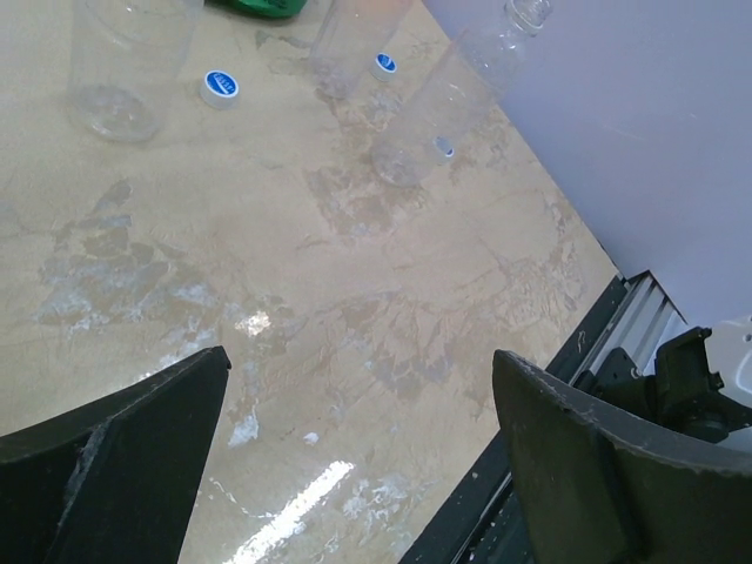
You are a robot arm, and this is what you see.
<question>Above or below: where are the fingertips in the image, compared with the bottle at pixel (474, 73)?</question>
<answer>below</answer>
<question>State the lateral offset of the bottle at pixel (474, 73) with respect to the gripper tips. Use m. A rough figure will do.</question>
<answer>right 0.08</answer>
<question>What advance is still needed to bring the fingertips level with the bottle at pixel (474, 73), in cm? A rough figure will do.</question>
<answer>30</answer>
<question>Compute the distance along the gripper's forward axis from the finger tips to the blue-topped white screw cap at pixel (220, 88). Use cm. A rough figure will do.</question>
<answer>31</answer>
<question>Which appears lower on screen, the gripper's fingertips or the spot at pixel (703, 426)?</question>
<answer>the spot at pixel (703, 426)</answer>
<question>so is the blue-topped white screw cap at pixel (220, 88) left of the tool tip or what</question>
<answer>yes</answer>
